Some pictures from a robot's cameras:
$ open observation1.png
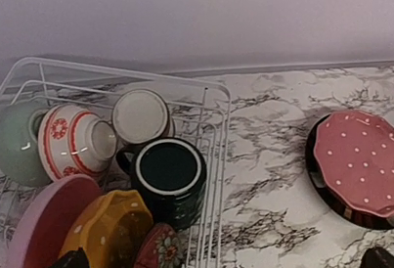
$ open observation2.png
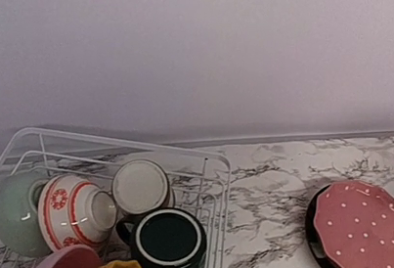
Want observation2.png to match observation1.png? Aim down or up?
down
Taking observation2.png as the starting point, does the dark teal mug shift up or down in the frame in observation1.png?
up
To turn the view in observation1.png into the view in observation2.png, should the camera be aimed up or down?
up
